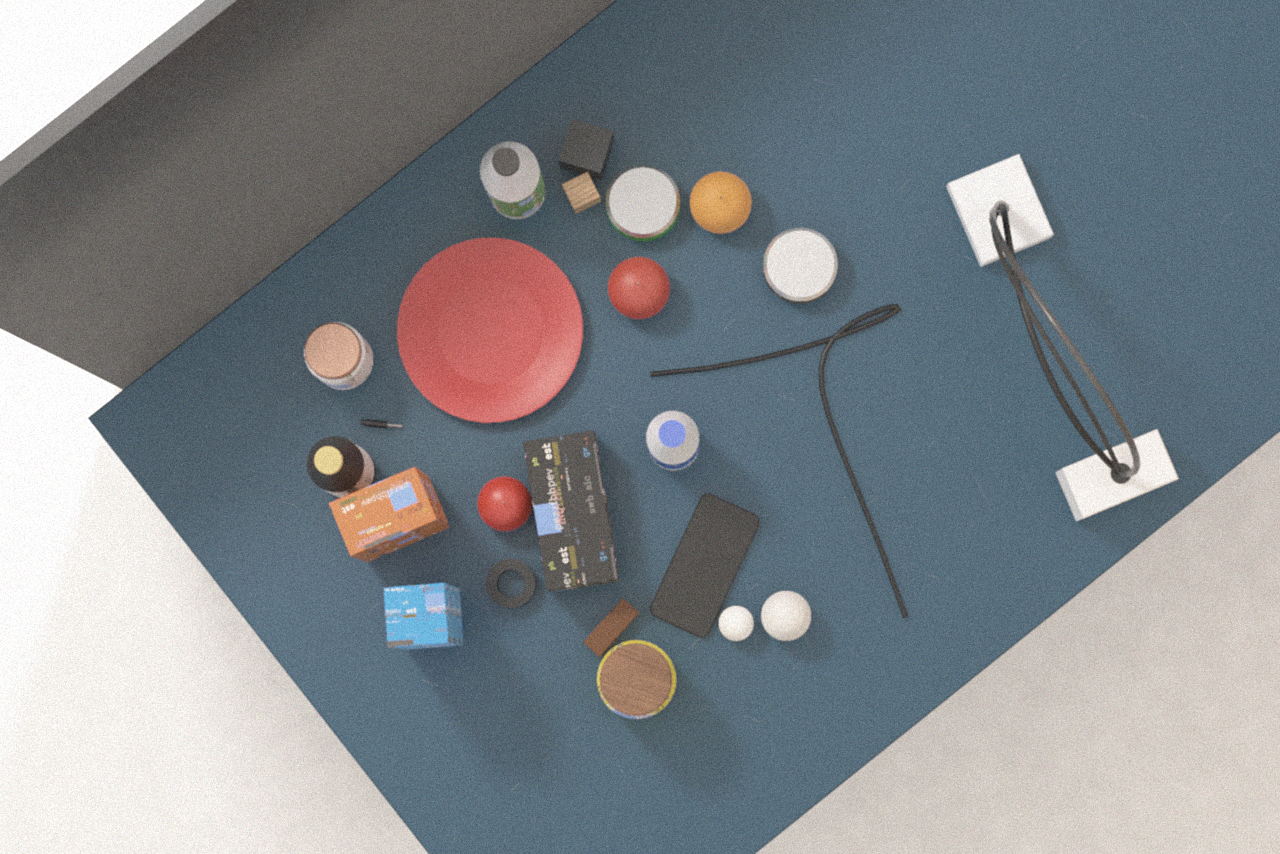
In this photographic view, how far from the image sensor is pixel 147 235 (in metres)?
3.522

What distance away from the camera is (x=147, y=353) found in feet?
13.315

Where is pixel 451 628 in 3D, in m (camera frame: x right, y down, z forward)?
(-0.207, 0.221, 3.282)

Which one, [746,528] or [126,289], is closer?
[746,528]

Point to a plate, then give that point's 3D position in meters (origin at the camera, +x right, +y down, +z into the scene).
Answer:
[489,330], at (-0.174, -0.111, 3.458)

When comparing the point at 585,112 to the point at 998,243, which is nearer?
the point at 998,243

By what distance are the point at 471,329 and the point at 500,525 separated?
236mm

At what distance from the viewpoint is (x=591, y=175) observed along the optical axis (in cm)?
346.2

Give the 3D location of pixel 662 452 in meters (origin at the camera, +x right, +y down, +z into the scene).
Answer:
(0.025, 0.028, 3.317)

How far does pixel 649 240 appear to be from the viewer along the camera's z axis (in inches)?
136.21

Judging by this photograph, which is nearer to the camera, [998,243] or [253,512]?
[998,243]

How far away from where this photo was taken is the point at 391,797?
3419 millimetres

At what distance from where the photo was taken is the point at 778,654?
3423mm

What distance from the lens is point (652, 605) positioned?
134.74 inches

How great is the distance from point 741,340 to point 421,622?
0.521 m

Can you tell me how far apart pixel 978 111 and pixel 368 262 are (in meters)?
0.729

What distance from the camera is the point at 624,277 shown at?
11.158ft

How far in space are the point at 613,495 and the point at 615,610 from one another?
0.439ft
